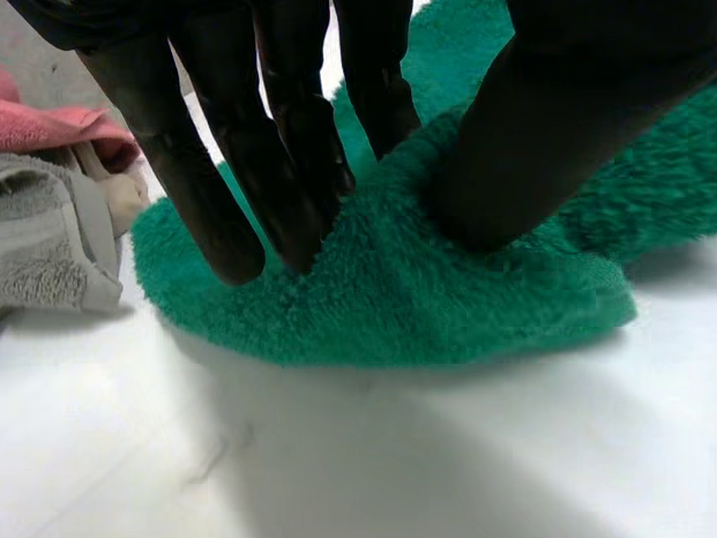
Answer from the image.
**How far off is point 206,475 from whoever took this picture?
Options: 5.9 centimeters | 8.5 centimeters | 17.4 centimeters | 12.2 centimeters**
17.4 centimeters

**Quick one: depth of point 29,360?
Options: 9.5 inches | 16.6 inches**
9.5 inches

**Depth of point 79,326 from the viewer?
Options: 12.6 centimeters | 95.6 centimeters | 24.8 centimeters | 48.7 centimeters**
24.8 centimeters

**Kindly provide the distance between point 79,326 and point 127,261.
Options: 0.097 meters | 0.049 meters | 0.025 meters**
0.049 meters

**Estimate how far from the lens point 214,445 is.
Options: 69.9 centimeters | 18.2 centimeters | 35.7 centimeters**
18.2 centimeters

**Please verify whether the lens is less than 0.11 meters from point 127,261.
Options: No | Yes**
No

